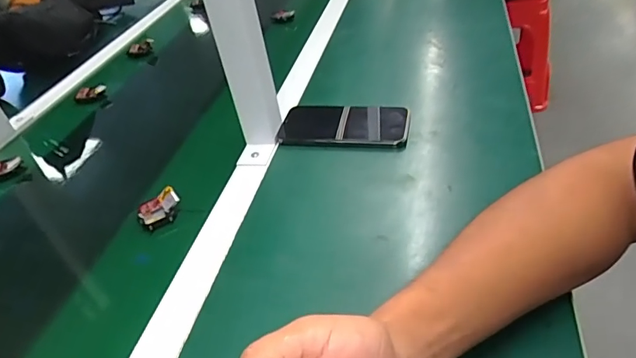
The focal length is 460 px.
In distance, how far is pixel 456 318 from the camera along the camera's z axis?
0.290 metres

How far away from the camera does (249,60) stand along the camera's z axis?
530 millimetres

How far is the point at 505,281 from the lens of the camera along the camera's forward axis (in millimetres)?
308

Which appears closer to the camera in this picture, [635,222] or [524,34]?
[635,222]

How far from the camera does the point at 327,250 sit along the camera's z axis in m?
0.436

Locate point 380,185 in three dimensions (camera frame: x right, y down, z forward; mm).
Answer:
(66, 7, 489)

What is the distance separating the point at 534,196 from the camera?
342mm

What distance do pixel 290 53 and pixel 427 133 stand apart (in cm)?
47.7

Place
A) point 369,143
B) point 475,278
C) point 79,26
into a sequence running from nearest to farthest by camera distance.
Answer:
1. point 475,278
2. point 369,143
3. point 79,26

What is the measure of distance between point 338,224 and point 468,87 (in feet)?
0.893

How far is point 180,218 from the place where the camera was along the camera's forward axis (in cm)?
50.1

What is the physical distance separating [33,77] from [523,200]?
2.967 ft

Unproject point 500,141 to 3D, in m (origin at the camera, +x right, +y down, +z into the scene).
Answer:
(0.202, -0.041, 0.513)

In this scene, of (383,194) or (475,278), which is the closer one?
(475,278)

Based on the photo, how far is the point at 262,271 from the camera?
42.1 centimetres

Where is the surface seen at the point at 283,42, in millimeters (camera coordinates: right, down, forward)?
(-67, -268, 911)

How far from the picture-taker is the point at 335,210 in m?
0.475

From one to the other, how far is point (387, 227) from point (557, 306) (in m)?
0.161

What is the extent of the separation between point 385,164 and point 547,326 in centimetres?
23.7

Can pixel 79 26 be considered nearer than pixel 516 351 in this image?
No

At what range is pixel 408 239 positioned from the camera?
0.432 m

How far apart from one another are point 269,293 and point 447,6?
0.815 m

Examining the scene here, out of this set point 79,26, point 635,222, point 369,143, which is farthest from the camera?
point 79,26
